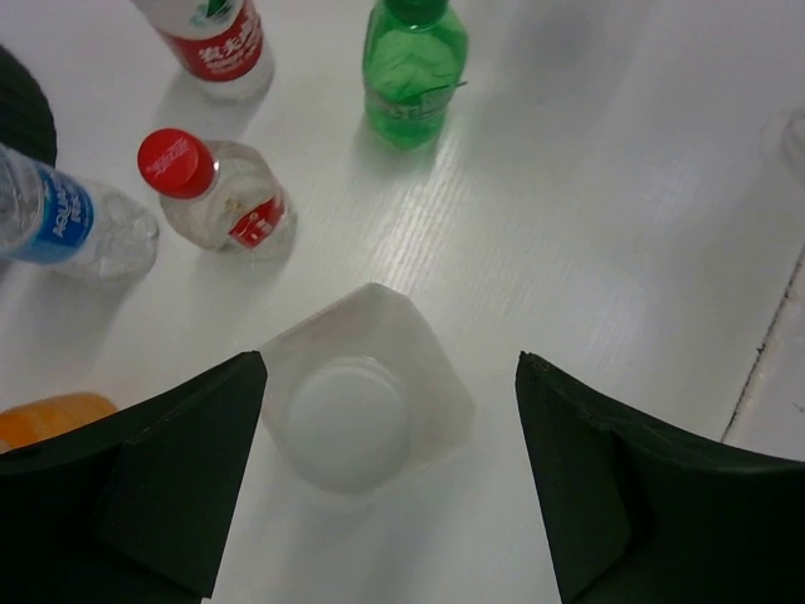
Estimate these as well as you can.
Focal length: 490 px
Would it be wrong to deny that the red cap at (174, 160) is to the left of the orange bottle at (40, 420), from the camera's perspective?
no
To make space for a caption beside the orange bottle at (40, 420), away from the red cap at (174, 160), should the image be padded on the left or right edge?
left
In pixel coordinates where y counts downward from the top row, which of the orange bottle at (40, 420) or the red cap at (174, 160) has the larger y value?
the orange bottle
